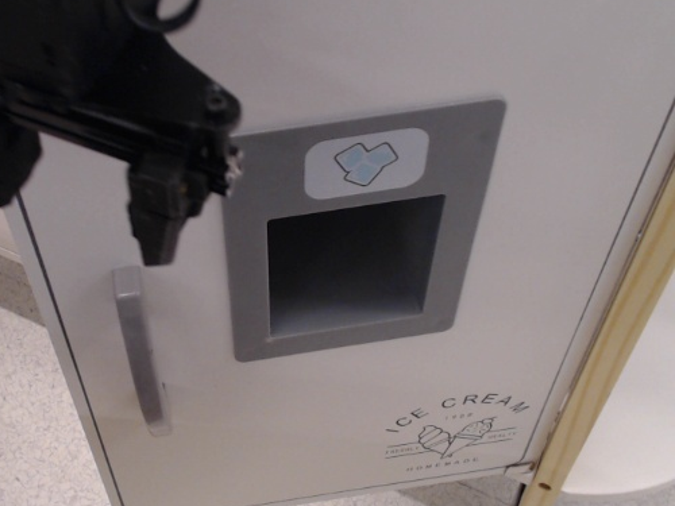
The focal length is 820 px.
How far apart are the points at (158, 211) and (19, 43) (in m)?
0.057
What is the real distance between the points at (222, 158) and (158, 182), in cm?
1.8
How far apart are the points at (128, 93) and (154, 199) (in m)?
0.030
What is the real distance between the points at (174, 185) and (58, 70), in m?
0.041
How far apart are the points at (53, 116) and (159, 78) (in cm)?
3.6
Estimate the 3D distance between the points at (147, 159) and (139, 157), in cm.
0.6
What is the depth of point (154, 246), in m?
0.241
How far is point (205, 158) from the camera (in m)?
0.216
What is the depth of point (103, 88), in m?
0.208
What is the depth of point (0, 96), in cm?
23.1
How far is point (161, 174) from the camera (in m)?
0.211
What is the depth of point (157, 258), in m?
0.247
